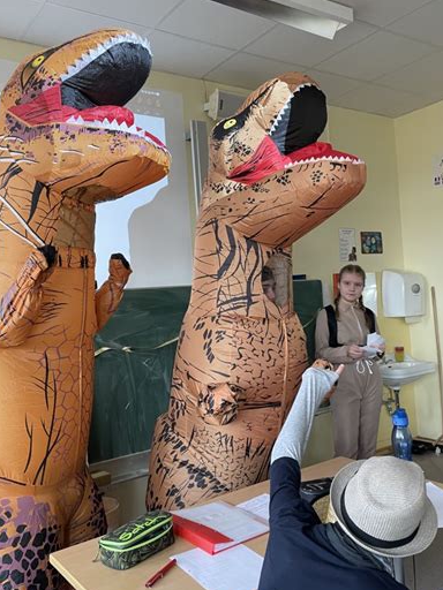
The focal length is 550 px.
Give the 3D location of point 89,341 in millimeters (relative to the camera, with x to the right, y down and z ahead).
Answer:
(-406, 143, 1698)

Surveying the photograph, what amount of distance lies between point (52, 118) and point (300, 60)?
2303mm

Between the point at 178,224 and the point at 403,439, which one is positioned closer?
the point at 403,439

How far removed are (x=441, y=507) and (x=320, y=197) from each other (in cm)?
102

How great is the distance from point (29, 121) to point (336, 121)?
318 cm

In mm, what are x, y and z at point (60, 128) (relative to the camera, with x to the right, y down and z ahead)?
(-434, -450, 1484)

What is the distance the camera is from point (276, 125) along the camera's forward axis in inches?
70.9

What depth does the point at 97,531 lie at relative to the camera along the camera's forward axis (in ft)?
5.58

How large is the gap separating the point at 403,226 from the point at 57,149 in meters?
3.78

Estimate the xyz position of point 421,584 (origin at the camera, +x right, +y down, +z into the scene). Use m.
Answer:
(0.90, 1.31, 2.50)

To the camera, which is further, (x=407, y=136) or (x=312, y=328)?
(x=407, y=136)

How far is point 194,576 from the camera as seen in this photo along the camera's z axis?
1.30 meters

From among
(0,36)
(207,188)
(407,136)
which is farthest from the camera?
(407,136)

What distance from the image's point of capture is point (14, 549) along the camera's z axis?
4.73ft

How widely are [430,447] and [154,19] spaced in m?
3.75

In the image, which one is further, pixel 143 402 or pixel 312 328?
pixel 312 328

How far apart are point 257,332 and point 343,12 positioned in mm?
1840

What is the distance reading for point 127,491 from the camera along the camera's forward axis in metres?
2.98

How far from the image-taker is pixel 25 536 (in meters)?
1.46

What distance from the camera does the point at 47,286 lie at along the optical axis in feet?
5.14

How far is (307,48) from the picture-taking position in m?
3.21

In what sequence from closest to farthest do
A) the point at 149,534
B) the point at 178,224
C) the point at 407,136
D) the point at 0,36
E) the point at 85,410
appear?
1. the point at 149,534
2. the point at 85,410
3. the point at 0,36
4. the point at 178,224
5. the point at 407,136

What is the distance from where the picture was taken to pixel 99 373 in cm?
286
